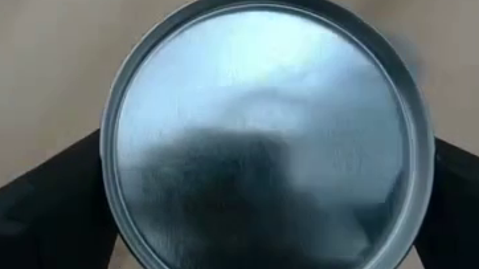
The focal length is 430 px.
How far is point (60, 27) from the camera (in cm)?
26.0
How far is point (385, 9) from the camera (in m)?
0.367
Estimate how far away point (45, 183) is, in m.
0.071
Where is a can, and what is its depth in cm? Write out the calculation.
Position in the image: (269, 141)
Opposite edges: (101, 147), (433, 147)
Span in pixels = 433 − 101 = 332 px
Actual span ≈ 6.8 cm
Depth = focal length × actual span ÷ span in pixels = 430 × 6.8 ÷ 332 = 8.8 cm
